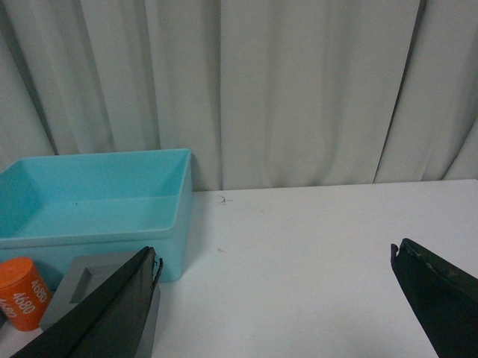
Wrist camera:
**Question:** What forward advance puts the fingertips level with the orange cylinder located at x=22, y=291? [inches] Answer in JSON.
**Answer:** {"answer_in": 5.8}

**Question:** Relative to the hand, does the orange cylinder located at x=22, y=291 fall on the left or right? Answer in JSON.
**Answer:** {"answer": "left"}

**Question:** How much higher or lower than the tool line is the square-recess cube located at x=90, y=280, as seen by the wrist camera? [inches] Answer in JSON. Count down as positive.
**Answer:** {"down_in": 7.7}

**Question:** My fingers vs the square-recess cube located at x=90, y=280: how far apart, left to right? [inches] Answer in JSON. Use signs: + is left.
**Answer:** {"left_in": 7.1}

